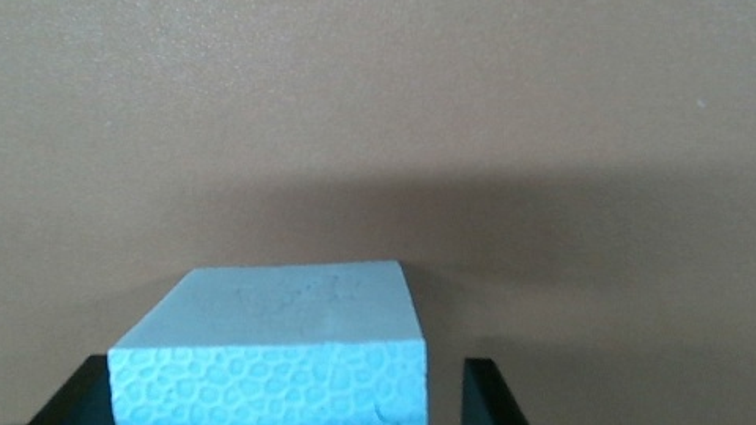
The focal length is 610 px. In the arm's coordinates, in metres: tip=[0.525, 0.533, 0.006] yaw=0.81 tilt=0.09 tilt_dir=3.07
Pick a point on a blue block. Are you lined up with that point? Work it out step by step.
Blue block: at (273, 403)
Spot straight below the gripper: (297, 373)
Gap right in the picture ≈ 0.001 m
Gap up in the picture ≈ 0.016 m, ignoring height (the point only appears below the landing spot because of the viewpoint)
Picture right, in the arm's axes = (cos(yaw), sin(yaw)) = (cos(0.81), sin(0.81)) = (0.689, 0.724)
Picture up, in the arm's axes = (-sin(yaw), cos(yaw)) = (-0.724, 0.689)
Move = gap right × picture right + gap up × picture up = 0.001 × (0.689, 0.724) + 0.016 × (-0.724, 0.689) = (-0.011, 0.012) m
Goal = tip + move = (0.525, 0.533) + (-0.011, 0.012) = (0.514, 0.545) m
Distance to move = √((-0.011)² + 0.012²) = 0.016 m
Lined up (within 0.02 m)? 0.016 < 0.02, so yes
